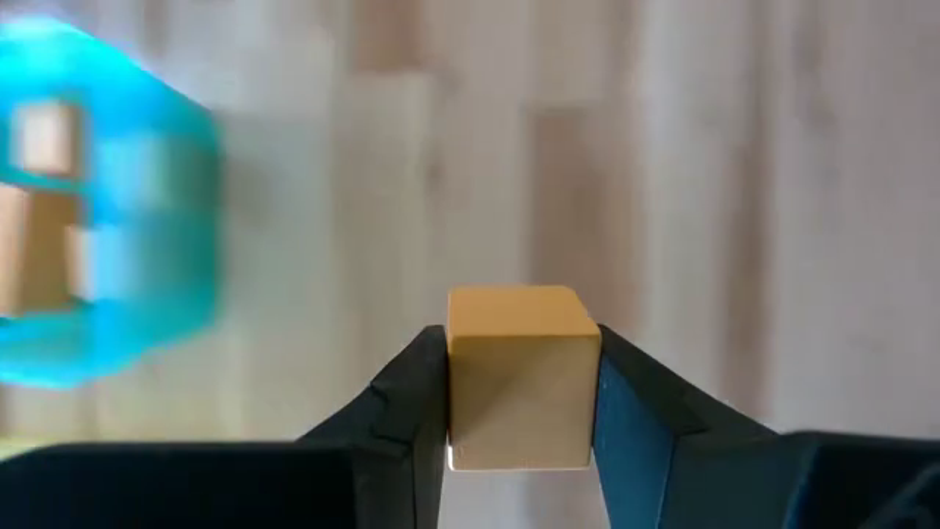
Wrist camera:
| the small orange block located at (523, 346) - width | 0.028m. |
